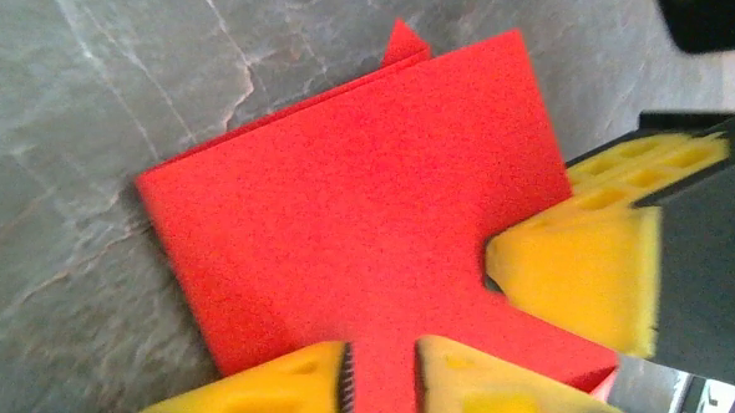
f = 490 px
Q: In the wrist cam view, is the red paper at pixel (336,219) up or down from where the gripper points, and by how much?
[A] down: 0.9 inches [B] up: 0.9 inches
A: [B]
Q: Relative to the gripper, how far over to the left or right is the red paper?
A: left: 0.4 inches
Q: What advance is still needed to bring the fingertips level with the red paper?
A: 0.5 inches
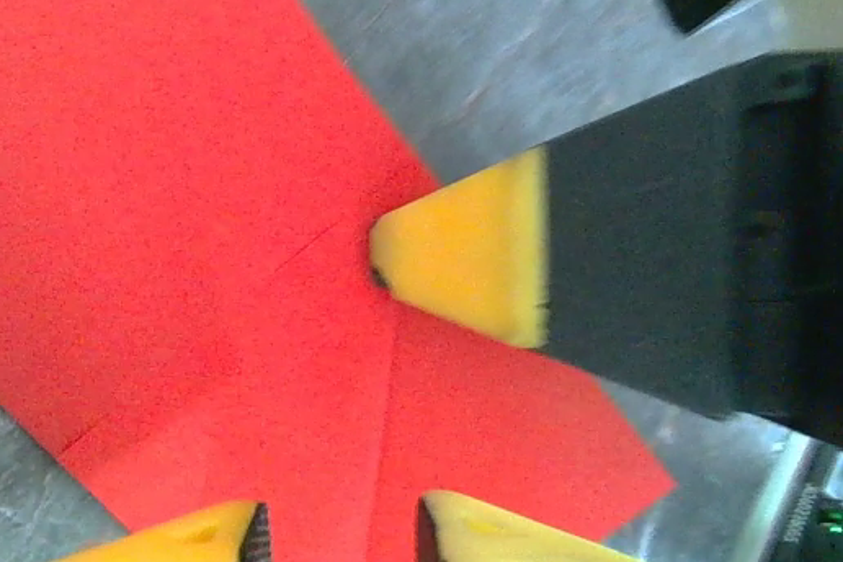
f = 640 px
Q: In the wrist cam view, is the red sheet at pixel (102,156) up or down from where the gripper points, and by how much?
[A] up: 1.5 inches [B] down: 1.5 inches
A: [A]
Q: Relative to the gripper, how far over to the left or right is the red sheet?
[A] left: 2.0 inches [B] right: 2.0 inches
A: [A]
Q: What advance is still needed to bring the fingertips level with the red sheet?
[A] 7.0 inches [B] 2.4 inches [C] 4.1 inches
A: [B]
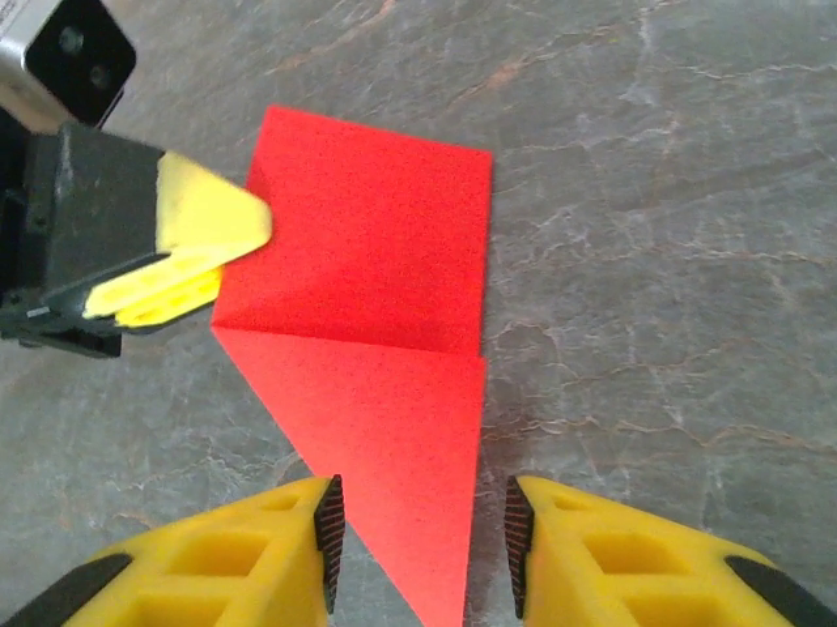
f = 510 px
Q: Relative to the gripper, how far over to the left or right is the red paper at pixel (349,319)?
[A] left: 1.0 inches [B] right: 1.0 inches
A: [A]
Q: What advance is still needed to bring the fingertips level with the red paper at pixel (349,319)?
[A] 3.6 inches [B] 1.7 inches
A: [A]
